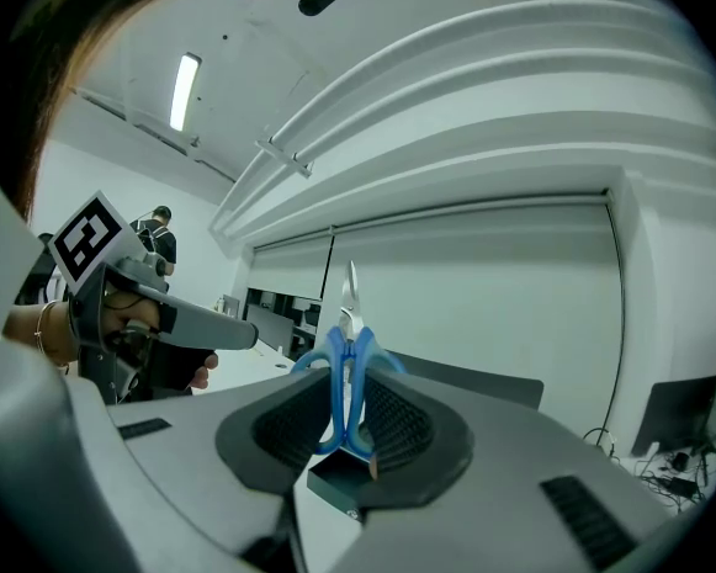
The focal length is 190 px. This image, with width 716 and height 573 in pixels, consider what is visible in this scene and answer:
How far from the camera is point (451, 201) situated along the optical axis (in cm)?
92.5

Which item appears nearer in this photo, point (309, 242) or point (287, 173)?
point (287, 173)

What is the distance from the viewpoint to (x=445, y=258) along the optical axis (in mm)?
931

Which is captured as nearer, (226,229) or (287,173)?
(287,173)

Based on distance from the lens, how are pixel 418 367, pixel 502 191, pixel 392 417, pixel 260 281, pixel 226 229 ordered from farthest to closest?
pixel 226 229 → pixel 260 281 → pixel 502 191 → pixel 418 367 → pixel 392 417

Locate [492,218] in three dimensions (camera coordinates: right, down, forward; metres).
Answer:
(0.687, -0.342, 0.801)

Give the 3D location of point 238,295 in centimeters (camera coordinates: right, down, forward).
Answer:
(-179.8, 13.8, 250.7)

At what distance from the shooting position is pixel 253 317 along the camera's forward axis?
5.087 feet

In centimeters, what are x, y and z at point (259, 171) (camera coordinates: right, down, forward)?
(-78.3, -91.3, 122.9)

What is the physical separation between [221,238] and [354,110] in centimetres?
296.0

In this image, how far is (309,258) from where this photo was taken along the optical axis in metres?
1.702

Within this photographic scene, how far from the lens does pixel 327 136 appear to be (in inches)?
33.76

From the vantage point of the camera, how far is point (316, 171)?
1378 mm

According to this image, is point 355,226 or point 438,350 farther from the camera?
point 355,226

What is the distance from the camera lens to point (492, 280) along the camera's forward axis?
764 mm

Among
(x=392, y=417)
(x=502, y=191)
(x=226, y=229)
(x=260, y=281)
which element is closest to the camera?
(x=392, y=417)

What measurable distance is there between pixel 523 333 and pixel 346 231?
51.68 inches

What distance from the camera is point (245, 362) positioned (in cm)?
88.1

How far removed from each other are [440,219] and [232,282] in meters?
2.837

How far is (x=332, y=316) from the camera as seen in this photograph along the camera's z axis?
1365 millimetres

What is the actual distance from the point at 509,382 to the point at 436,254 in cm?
70.3

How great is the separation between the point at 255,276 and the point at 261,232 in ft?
2.183

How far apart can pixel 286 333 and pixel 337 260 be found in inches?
26.34
